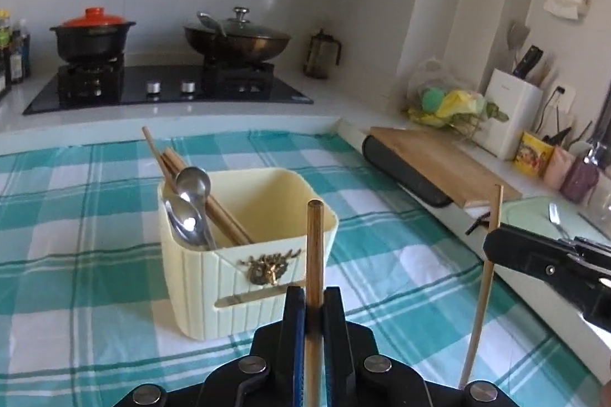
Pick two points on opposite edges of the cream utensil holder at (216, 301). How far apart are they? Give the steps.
True span: about 17.6 cm
Edges: (235, 170), (250, 330)
Span in pixels = sqrt((250 - 235)^2 + (330 - 170)^2) = 161 px
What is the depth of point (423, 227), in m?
0.595
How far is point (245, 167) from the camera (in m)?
0.652
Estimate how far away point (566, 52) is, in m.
0.748
